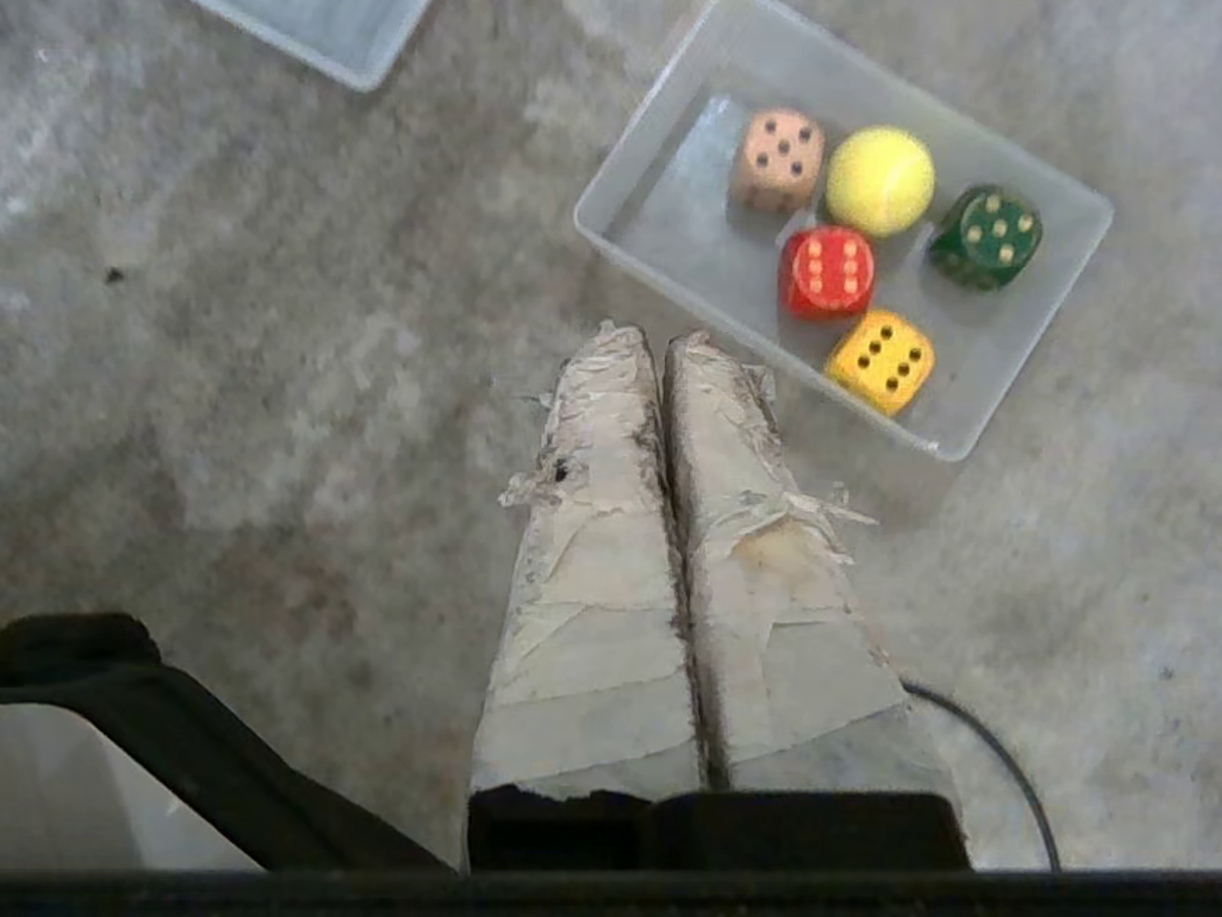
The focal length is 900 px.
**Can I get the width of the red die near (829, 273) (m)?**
0.055 m, roughly.

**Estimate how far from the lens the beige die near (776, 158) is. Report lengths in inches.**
It's roughly 21.1 in from the lens.

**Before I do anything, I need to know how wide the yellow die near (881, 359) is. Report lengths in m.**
0.053 m

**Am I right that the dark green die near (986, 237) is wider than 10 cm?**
No.

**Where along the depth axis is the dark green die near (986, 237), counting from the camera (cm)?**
Depth: 52.3 cm.

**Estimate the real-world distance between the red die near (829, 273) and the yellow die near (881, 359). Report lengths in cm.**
About 5.8 cm.

